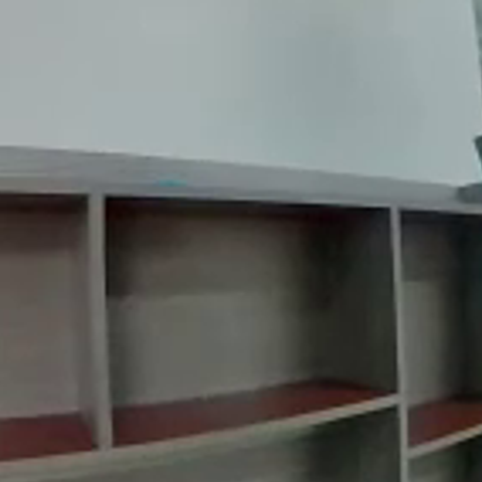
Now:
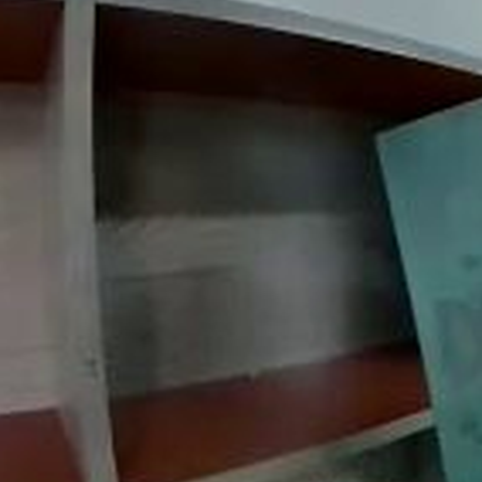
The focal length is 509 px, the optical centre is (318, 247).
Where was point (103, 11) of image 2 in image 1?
[110, 199]
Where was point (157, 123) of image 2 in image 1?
[142, 236]
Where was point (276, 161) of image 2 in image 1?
[221, 256]
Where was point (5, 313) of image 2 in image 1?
[47, 354]
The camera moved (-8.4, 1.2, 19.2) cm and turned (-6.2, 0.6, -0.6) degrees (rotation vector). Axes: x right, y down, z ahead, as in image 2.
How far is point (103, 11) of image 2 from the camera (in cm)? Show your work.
Match in image 1: (110, 199)
Lens distortion: too large to triangulate
Depth by eye ≈ 19.3 cm
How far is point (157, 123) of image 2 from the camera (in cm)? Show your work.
Match in image 1: (142, 236)
Lens distortion: too large to triangulate
Depth by eye ≈ 32.9 cm
